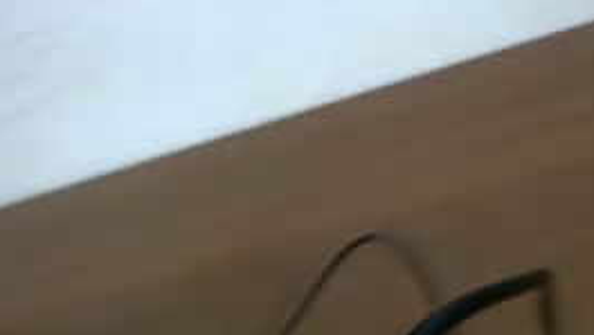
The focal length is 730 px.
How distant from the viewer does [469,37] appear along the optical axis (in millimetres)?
599

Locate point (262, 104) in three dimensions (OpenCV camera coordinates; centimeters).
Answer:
(-2.9, -5.4, 64.5)

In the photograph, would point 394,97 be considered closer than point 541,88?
No

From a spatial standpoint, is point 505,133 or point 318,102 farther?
point 318,102

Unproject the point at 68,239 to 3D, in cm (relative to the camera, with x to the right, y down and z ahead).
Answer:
(-19.6, 6.3, 64.5)

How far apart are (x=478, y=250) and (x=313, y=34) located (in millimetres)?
232

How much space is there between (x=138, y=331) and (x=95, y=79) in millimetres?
220

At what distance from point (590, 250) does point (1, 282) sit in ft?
1.572

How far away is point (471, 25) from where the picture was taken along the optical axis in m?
0.591

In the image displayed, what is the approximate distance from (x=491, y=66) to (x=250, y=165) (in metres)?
0.215

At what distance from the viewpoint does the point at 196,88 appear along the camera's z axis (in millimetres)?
633

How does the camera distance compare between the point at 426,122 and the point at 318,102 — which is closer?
the point at 426,122

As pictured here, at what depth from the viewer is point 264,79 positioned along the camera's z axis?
2.059 ft

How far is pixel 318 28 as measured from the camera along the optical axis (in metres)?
0.594

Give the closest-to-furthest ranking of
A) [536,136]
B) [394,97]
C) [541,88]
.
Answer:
[536,136], [541,88], [394,97]

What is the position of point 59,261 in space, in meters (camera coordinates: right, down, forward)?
(-0.198, 0.080, 0.626)

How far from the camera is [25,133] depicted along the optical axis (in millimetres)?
667

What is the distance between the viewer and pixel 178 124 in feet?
2.162

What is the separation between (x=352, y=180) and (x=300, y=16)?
5.42 inches

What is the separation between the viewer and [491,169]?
51.5 centimetres

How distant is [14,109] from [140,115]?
0.346 feet

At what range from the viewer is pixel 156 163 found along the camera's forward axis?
0.676 m

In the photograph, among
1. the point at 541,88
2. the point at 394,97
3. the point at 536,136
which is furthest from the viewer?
the point at 394,97
